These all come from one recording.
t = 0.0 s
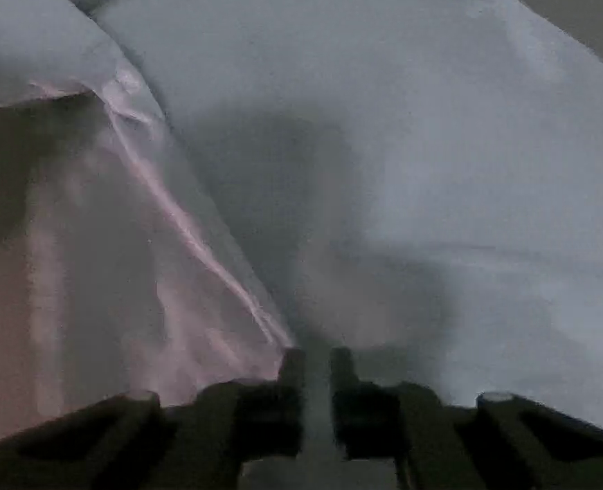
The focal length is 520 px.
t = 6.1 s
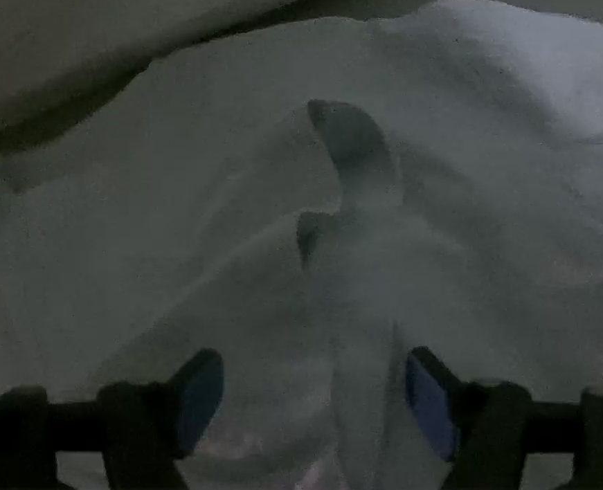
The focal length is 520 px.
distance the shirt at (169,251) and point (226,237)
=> 3.1 centimeters
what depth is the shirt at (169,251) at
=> 23.1 centimeters
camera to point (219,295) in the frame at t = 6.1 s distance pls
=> 19.9 centimeters
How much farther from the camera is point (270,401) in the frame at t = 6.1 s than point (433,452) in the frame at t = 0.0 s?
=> 10.6 centimeters
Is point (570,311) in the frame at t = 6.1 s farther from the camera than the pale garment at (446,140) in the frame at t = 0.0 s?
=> No
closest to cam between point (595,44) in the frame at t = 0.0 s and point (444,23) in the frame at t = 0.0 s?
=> Point (595,44) in the frame at t = 0.0 s
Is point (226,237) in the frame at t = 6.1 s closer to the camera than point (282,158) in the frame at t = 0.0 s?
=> Yes
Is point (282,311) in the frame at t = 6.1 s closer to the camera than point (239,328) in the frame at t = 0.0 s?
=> Yes
